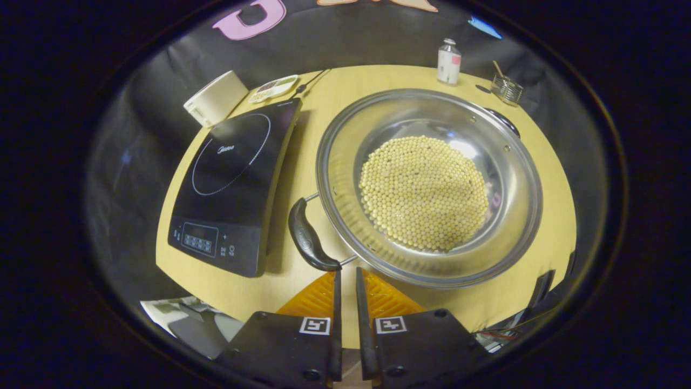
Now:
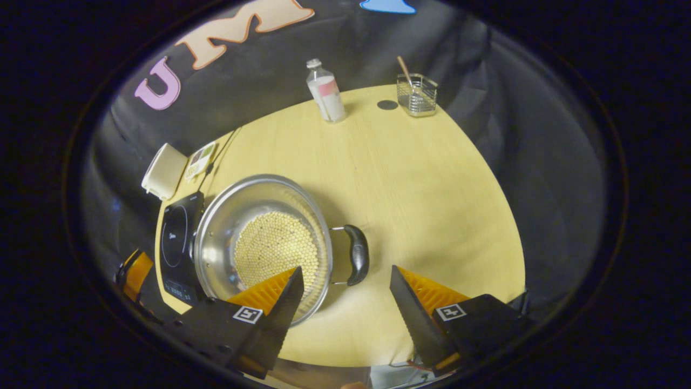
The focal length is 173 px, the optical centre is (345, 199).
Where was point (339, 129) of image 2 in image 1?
[454, 91]
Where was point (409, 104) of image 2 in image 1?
[504, 93]
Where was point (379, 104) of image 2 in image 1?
[476, 86]
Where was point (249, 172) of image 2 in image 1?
hidden
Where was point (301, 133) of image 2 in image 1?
[420, 84]
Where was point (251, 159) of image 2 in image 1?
[366, 91]
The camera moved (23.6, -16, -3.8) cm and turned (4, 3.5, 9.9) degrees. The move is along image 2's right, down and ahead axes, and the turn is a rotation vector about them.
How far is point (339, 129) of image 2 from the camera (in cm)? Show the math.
Match in image 1: (454, 91)
Lens distortion: too large to triangulate
Estimated depth ≈ 38.8 cm
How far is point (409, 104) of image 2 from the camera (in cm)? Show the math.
Match in image 1: (504, 93)
Lens distortion: too large to triangulate
Estimated depth ≈ 32.6 cm
